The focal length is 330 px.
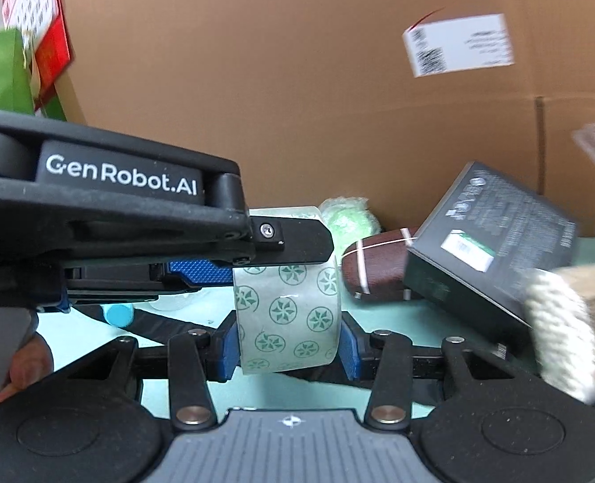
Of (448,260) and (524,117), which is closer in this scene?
(448,260)

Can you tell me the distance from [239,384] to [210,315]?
9.2 cm

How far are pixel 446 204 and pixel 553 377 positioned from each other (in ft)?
0.421

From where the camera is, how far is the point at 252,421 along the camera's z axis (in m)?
0.056

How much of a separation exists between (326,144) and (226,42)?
0.154 meters

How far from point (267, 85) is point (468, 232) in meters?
0.238

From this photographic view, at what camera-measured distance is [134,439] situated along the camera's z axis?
0.150ft

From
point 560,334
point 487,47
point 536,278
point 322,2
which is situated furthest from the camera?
point 322,2

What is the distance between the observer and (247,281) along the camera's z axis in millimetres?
119

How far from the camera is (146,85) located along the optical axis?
0.374 meters

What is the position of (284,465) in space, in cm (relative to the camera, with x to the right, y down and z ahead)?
(-0.2, 3.7, 4.5)

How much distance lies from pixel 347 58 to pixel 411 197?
14.7 centimetres

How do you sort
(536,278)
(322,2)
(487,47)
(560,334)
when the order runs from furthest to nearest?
(322,2) > (487,47) > (536,278) > (560,334)

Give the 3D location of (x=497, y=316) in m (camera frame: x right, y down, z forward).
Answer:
(0.116, 0.044, 0.163)

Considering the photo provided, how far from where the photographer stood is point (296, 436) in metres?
0.053

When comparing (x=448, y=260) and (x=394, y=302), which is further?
(x=394, y=302)

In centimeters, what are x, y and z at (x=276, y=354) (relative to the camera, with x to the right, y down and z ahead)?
(-0.8, 4.4, 12.4)

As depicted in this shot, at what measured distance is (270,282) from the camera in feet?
0.394

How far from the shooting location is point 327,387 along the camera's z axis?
192 mm

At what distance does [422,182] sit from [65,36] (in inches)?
23.49

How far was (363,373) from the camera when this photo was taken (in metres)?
0.097

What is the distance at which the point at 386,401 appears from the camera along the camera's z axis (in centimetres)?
6.2

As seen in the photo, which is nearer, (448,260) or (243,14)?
(448,260)
